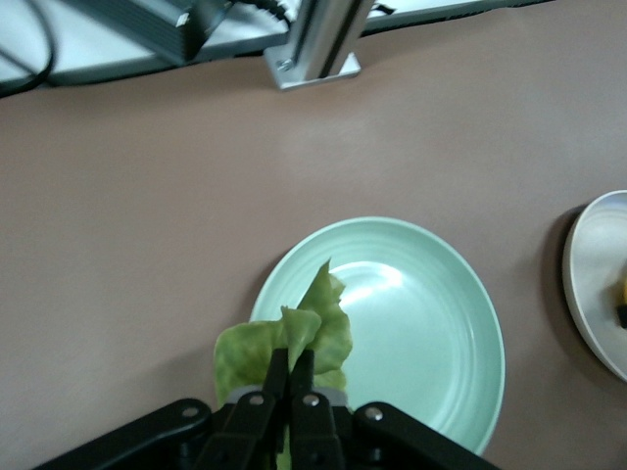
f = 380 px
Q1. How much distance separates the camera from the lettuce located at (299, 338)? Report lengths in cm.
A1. 15.5

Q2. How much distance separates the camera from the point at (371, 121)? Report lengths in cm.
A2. 34.7

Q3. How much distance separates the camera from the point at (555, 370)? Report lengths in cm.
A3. 33.5

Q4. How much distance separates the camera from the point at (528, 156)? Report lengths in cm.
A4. 38.9

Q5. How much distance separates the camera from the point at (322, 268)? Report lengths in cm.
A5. 20.3

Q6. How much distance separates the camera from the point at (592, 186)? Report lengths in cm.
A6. 40.3

